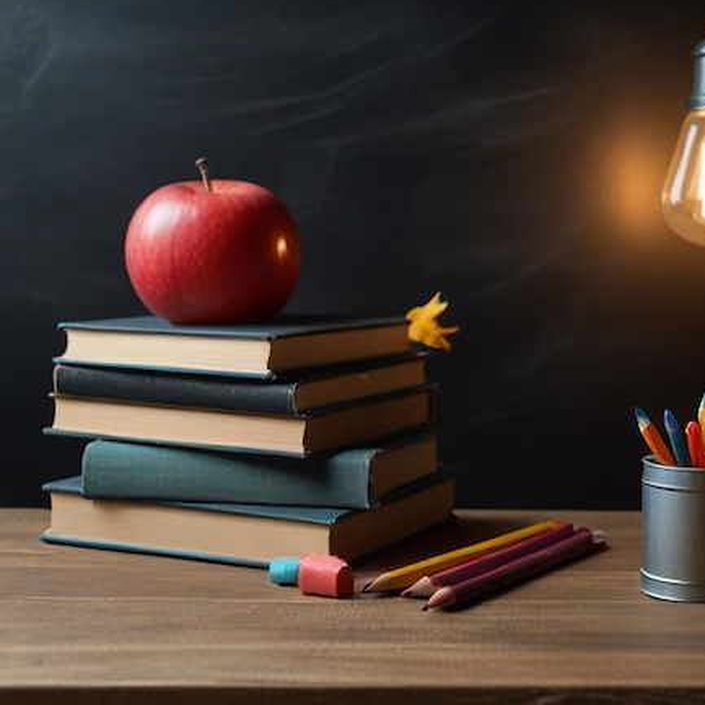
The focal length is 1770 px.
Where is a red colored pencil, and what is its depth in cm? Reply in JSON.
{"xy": [518, 570], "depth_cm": 79.4}
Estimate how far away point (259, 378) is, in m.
0.810
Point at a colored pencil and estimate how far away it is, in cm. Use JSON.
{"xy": [451, 559], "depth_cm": 80.0}
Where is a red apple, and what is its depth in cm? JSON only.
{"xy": [212, 251], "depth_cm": 84.5}
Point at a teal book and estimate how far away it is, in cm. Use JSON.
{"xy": [245, 525], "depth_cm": 82.2}
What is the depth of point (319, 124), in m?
0.965
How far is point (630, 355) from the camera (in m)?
0.968
